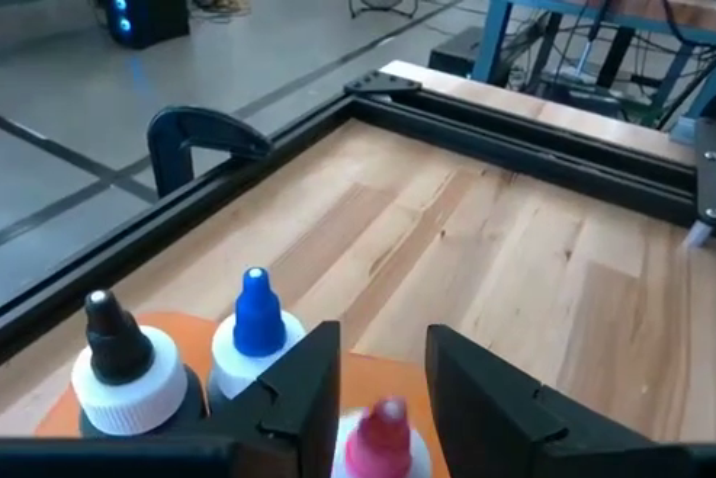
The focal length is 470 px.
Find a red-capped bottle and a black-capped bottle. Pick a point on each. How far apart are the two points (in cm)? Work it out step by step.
Red-capped bottle: pixel (381, 445), depth ≈ 10.5 cm
Black-capped bottle: pixel (119, 369), depth ≈ 12.6 cm
Gap in the image plane ≈ 7.0 cm
Depth gap = 12.6 - 10.5 = 2.1 cm
Straight-line distance = √(gap in the image plane² + depth gap²) = √(7.0² + 2.1²) = 7.3 cm
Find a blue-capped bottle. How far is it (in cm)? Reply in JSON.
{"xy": [256, 327], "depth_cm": 12.9}
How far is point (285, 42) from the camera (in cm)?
321.9
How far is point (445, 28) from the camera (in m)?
3.539
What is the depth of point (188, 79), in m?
2.635
